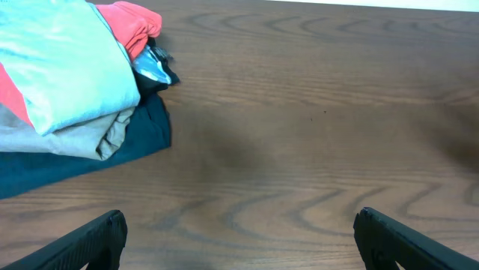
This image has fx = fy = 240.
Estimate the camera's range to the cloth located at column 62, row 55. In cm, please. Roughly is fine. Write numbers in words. thirty-two centimetres
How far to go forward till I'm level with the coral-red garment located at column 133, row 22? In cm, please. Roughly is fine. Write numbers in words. thirty-seven centimetres
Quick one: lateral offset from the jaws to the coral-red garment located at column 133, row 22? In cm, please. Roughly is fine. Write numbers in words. left eighteen centimetres
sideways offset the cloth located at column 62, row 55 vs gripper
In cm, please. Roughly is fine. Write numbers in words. left twenty-four centimetres
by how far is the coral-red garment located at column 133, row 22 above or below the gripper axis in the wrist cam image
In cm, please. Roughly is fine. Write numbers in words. up six centimetres
